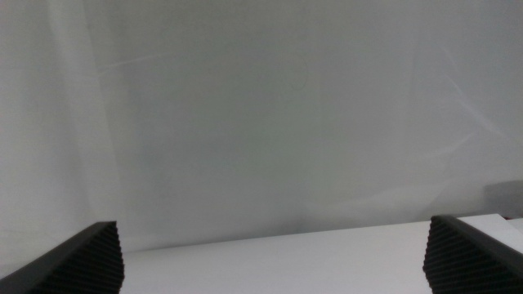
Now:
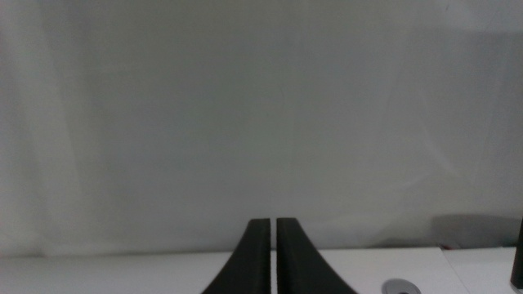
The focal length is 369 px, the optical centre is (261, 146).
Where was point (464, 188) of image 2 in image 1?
[512, 147]
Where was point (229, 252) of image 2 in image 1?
[271, 237]
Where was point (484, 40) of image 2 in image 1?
out of view
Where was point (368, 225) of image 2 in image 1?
[414, 200]
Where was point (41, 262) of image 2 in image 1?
hidden
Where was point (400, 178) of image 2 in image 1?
[439, 142]
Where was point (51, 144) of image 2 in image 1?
[89, 133]
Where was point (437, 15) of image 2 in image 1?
out of view
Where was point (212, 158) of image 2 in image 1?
[241, 135]
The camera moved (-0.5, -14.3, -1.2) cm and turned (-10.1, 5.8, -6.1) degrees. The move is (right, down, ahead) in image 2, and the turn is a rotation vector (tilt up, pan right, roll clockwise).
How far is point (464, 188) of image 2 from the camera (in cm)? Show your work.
Match in image 1: (512, 147)
Lens distortion: small
With the camera's turn undone = (512, 147) rotated by (10.1, -5.8, 6.1) degrees = (465, 107)
Disparity in y = 107 − 188 = -81 px
Pixels from centre = 107 − 146 = -39 px
Depth = (focal length × move down − pixels from centre × move ahead) ÷ disparity = (369 × (-14.3) − (-39) × (-1.2)) ÷ (-81) = (-5276.7 − 46.8) ÷ (-81) = -5323.5 ÷ (-81) = 65.7 cm
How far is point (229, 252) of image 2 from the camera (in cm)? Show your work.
Match in image 1: (271, 237)
Lens distortion: small
With the camera's turn undone = (271, 237) rotated by (10.1, -5.8, 6.1) degrees = (228, 169)
Disparity in y = 169 − 252 = -83 px
Pixels from centre = 169 − 146 = 23 px
Depth = (focal length × move down − pixels from centre × move ahead) ÷ disparity = (369 × (-14.3) − 23 × (-1.2)) ÷ (-83) = (-5276.7 − (-27.6)) ÷ (-83) = -5249.1 ÷ (-83) = 63.2 cm
